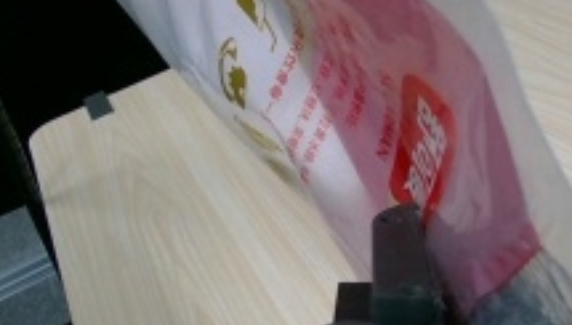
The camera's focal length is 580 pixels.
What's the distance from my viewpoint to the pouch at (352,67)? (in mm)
109
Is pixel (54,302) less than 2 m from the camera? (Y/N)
Y
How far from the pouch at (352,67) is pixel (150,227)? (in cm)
32
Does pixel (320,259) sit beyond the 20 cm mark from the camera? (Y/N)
Y
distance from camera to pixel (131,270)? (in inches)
15
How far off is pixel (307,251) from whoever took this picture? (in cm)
35
